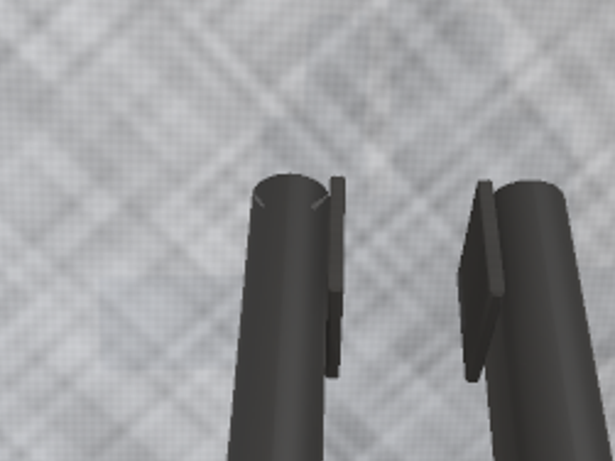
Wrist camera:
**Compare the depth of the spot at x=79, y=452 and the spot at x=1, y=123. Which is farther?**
the spot at x=79, y=452

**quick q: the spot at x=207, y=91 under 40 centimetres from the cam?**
yes

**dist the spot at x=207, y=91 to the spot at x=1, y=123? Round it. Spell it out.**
four centimetres

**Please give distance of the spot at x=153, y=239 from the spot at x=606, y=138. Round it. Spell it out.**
ten centimetres

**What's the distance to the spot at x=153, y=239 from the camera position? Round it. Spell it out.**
twenty-one centimetres

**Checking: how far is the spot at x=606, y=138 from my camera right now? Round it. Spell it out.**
twenty centimetres

